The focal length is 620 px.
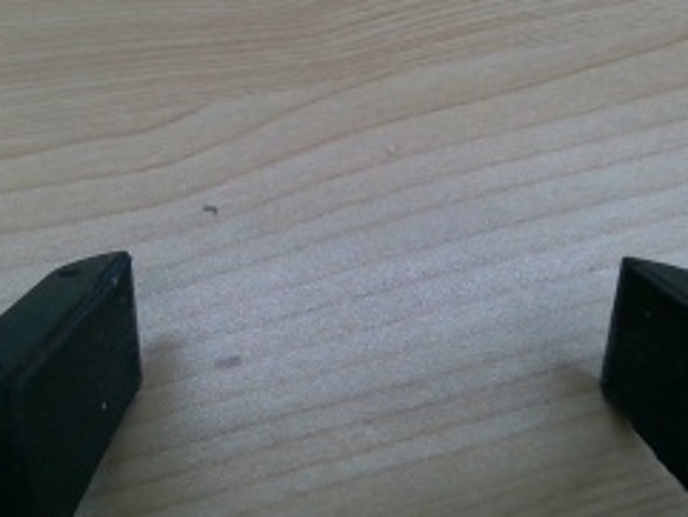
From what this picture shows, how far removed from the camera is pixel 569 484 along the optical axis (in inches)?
3.84

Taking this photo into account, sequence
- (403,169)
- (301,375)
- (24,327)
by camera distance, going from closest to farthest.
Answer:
(24,327) < (301,375) < (403,169)

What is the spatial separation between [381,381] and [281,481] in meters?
0.02

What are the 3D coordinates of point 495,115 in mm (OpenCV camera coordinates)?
(31, -30, 131)

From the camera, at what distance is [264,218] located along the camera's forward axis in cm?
11.7

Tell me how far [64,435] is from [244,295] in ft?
0.15

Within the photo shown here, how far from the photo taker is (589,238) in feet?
0.39

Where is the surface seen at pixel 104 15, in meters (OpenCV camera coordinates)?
(-0.056, -0.056, 0.141)

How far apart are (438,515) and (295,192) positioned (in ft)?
0.20

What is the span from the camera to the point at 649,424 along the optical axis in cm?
8.5

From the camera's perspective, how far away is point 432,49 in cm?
14.0

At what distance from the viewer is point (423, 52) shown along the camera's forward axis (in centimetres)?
13.9

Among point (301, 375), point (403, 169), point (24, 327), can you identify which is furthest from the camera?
point (403, 169)

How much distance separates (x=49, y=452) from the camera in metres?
0.07

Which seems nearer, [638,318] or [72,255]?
[638,318]

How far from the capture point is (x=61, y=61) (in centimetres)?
13.3

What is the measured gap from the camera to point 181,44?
0.451 ft

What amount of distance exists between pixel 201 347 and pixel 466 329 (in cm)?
4.6

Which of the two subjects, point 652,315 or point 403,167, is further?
point 403,167

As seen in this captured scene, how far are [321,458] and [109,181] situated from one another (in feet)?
0.22

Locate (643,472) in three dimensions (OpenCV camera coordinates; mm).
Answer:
(47, 33, 99)

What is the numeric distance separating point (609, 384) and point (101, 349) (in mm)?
79
